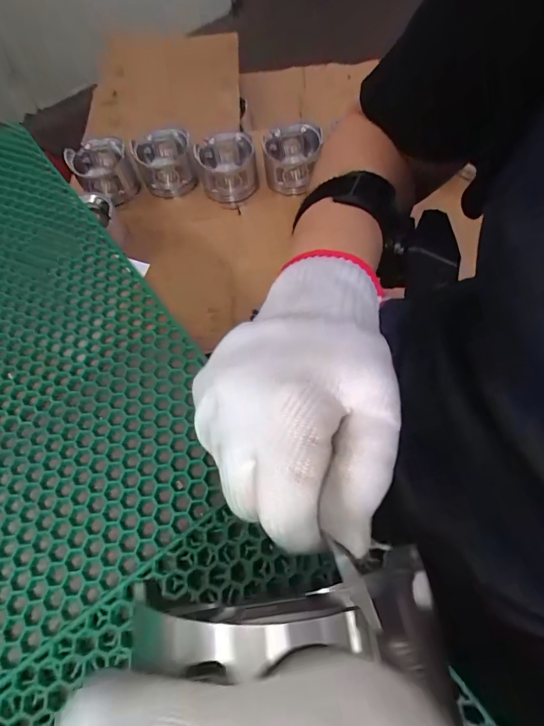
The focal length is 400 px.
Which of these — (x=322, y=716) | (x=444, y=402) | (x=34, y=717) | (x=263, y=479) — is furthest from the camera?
(x=444, y=402)

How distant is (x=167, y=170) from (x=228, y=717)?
830 millimetres

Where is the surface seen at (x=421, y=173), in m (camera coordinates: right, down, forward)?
(0.106, -0.134, 0.285)

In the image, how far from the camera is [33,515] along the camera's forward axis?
0.24 m

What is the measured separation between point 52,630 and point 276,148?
81.3cm

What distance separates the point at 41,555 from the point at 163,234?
66.0 cm

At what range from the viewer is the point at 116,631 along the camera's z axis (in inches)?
8.27

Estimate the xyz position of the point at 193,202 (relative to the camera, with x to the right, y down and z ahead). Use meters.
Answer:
(-0.160, -0.325, 0.812)

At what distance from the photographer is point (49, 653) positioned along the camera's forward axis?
8.18 inches

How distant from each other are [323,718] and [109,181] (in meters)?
0.86

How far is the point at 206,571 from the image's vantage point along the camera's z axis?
0.720ft

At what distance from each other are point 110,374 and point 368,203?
205mm

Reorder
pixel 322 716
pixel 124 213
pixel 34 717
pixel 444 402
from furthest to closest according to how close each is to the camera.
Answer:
pixel 124 213 → pixel 444 402 → pixel 34 717 → pixel 322 716

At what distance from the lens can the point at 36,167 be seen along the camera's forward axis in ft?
1.27

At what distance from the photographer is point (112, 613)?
0.700 feet

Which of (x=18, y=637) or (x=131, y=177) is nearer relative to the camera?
(x=18, y=637)

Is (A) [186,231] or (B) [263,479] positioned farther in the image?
(A) [186,231]

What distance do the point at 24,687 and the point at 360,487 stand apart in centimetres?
20.7

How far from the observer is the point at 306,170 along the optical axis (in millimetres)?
764

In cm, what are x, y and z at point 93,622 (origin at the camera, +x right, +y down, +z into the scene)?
(-9.5, 13.7, 21.3)

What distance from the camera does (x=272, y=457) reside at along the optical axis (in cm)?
13.2

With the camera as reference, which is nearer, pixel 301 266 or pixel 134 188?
pixel 301 266

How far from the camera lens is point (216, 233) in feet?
2.67
